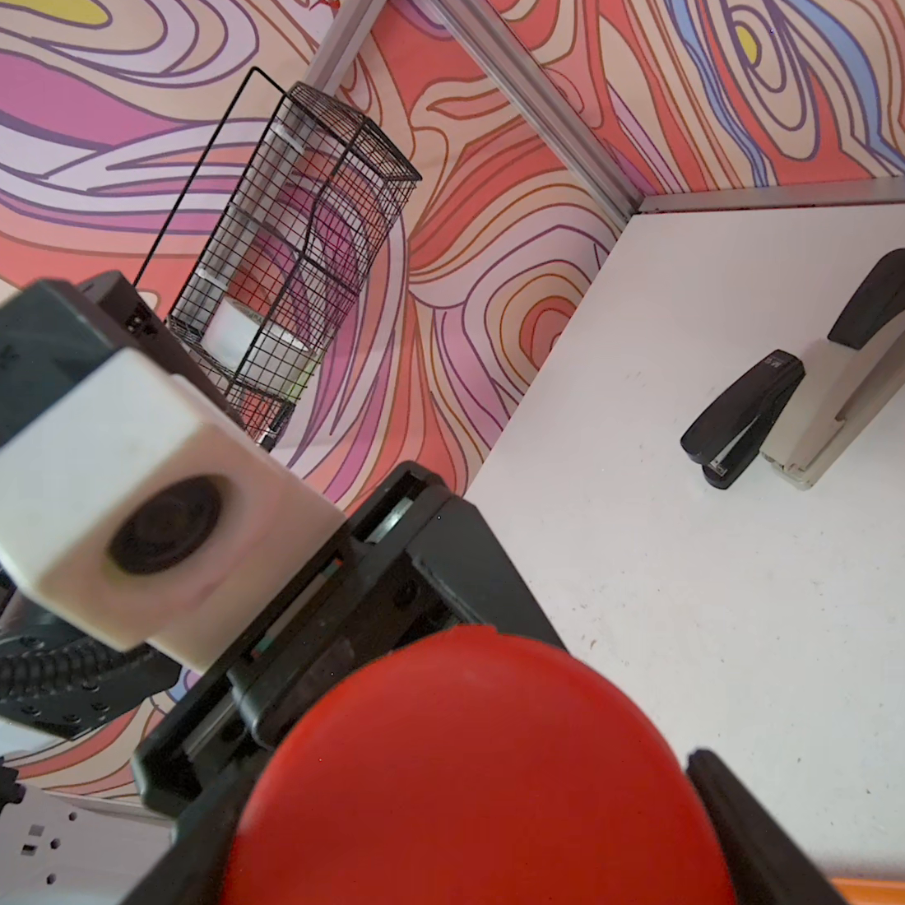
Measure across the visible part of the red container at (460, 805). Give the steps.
Real size ≈ 6.3 cm
Opposite edges: (252, 793), (696, 793)
Size in the image = 696 - 252 = 444 px
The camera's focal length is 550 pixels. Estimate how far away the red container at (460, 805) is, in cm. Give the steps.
Depth = focal length · real size / size in the image = 550 · 6.3 / 444 = 7.8 cm
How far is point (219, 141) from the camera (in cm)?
56.0
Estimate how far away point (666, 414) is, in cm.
52.6
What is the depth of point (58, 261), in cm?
54.4
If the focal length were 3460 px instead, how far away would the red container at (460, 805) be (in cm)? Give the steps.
Depth = focal length · real size / size in the image = 3460 · 6.3 / 444 = 49.1 cm
